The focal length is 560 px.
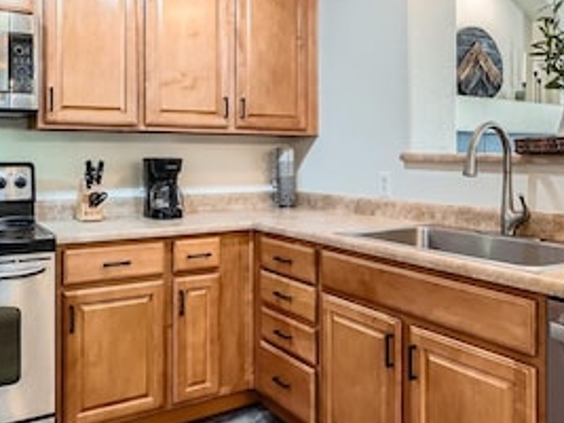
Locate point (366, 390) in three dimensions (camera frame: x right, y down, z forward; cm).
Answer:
(29, 61, 205)

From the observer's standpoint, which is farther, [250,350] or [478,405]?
[250,350]

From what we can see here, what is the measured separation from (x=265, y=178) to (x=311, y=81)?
25.3 inches

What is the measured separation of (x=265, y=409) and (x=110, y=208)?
1.23 m

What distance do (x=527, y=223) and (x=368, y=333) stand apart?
2.38 ft

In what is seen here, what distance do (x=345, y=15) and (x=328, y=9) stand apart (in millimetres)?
154

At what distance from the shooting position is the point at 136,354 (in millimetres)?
2399

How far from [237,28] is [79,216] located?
123cm

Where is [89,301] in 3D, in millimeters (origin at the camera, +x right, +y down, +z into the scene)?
(-760, 342, 2267)

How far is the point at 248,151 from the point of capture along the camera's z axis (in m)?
3.29

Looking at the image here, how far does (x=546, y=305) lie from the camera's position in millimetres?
1458

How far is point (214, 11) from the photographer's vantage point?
276cm

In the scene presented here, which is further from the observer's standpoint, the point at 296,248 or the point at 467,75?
the point at 467,75

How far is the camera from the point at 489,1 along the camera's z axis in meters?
3.80

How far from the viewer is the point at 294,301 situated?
241 cm

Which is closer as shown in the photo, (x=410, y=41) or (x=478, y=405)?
(x=478, y=405)

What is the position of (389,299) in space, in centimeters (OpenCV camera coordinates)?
(36, 28, 192)

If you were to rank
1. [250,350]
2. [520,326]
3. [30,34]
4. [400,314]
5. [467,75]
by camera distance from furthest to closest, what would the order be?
[467,75], [250,350], [30,34], [400,314], [520,326]

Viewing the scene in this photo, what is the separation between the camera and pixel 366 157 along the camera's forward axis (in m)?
2.87

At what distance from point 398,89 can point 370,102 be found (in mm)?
202

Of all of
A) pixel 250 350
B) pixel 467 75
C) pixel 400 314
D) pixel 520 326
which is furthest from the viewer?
pixel 467 75

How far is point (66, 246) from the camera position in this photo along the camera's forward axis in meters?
2.20

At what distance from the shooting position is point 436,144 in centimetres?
267
